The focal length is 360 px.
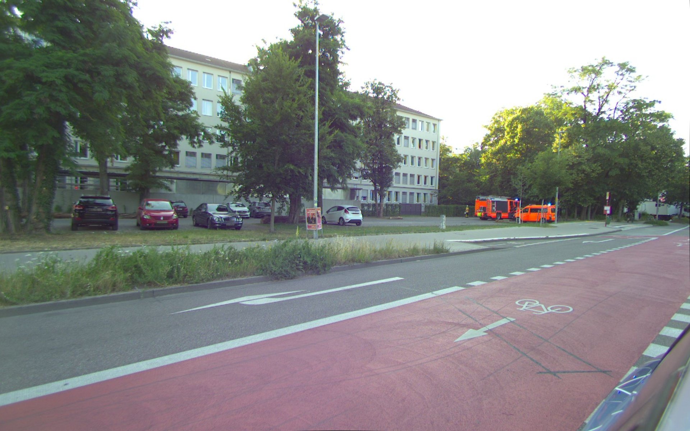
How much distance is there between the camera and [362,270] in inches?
354

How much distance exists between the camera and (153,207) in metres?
20.7

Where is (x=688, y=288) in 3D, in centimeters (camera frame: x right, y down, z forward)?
(685, 147, 703)

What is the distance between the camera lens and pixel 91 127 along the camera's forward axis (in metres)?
12.3

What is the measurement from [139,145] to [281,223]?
1426 cm

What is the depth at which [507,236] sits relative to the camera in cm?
1924

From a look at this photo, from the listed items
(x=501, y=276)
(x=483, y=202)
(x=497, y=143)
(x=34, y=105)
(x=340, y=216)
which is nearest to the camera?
(x=501, y=276)

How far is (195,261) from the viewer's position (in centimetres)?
760

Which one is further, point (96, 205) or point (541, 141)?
point (541, 141)

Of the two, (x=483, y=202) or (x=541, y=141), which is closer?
(x=483, y=202)

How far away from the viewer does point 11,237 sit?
11.7 m

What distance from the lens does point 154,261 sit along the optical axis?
21.8 feet

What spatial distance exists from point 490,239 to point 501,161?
52.9 metres

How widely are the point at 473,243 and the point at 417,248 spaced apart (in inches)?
181

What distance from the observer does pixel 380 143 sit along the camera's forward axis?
1640 inches

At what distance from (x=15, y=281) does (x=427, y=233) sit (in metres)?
15.7

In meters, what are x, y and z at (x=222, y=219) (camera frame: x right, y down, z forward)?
(-6.34, 0.44, 19.25)

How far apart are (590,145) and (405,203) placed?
2411cm

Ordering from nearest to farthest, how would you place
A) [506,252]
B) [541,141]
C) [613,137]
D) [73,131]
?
1. [506,252]
2. [73,131]
3. [613,137]
4. [541,141]

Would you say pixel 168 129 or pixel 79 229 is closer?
pixel 79 229

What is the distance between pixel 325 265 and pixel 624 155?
50.4 metres

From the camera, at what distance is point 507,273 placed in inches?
339

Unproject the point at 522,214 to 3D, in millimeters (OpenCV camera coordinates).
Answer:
(20520, 377, 40165)
